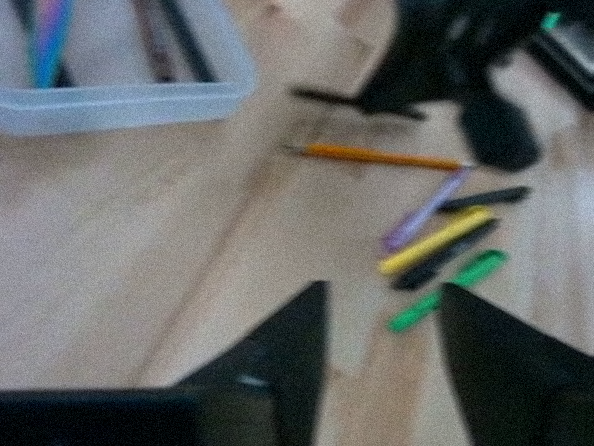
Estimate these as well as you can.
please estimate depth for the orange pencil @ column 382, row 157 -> 319mm
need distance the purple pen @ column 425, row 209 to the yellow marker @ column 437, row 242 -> 29mm
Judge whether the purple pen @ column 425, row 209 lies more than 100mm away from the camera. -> yes
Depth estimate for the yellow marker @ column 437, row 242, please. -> 297mm
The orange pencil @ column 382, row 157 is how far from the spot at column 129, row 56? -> 178mm
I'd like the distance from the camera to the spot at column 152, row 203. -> 225mm
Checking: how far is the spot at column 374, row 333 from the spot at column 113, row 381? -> 138mm
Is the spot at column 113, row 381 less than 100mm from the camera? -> no
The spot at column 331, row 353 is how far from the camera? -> 231mm
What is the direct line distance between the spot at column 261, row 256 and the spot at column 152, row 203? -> 62mm
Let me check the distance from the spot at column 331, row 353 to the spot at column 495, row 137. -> 146mm
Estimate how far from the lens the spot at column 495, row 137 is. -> 215mm
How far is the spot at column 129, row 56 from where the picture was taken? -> 255mm
